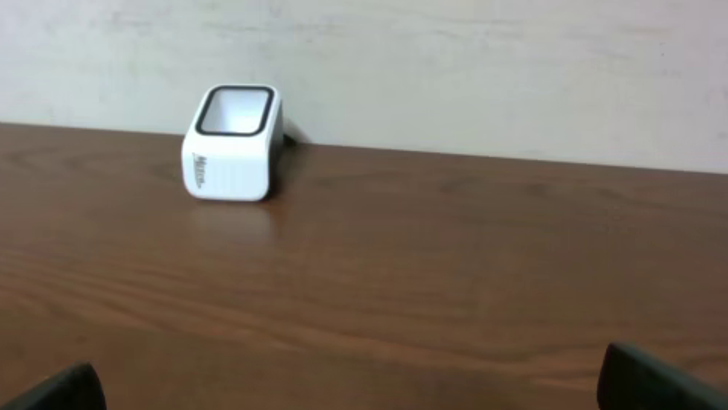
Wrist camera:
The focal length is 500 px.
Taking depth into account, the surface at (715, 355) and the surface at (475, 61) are thirty-five centimetres apart.
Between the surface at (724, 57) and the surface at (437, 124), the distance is twenty-nine centimetres.
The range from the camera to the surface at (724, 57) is fifty-two centimetres.
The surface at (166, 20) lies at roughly fifty-eight centimetres from the camera.
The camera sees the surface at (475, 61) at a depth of fifty-five centimetres.
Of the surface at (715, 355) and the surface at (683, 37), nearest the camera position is the surface at (715, 355).
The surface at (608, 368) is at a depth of nine centimetres.
